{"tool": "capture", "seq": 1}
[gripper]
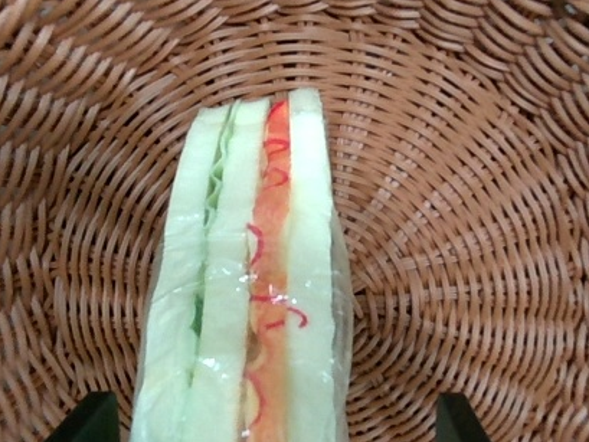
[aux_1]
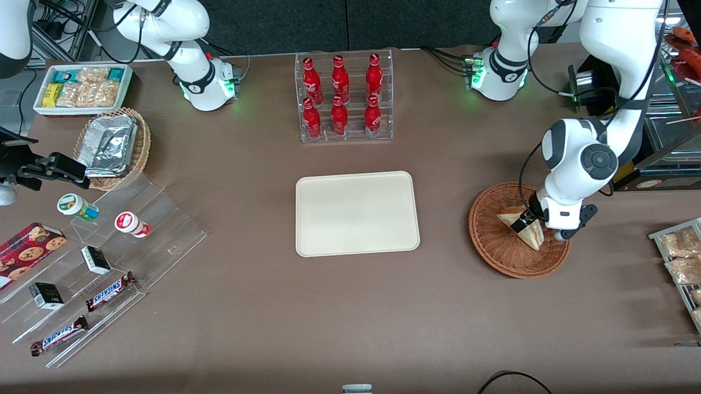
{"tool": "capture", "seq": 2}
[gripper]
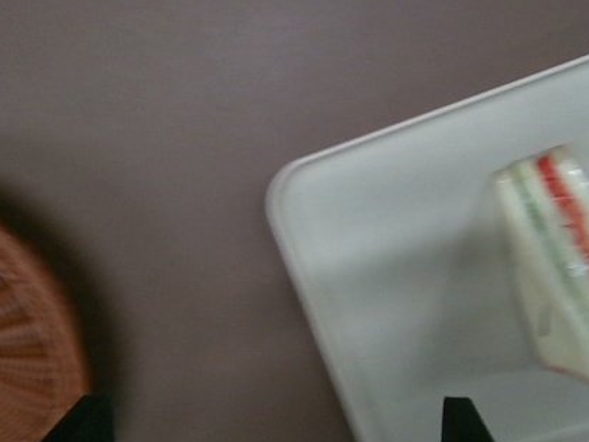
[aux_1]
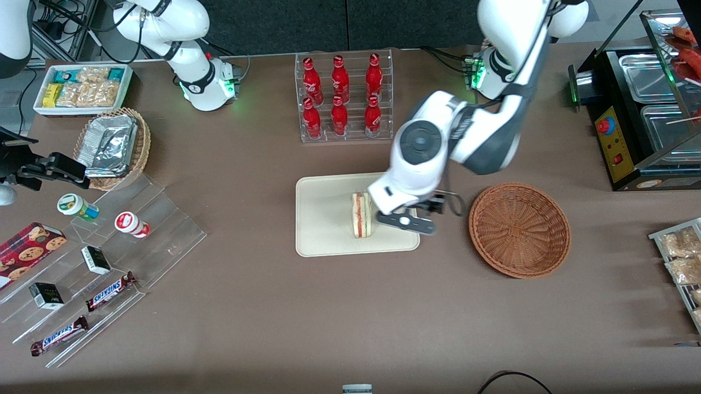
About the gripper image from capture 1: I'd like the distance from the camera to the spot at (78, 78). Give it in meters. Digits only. 0.20
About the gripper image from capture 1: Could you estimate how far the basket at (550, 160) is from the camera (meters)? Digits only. 0.21
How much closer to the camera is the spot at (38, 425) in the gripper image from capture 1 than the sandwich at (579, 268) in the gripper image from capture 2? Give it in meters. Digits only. 0.08
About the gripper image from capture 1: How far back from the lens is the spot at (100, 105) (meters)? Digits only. 0.22
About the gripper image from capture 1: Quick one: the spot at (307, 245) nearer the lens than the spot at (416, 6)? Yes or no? yes
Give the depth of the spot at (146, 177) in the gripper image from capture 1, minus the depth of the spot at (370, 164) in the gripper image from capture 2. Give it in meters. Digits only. -0.14
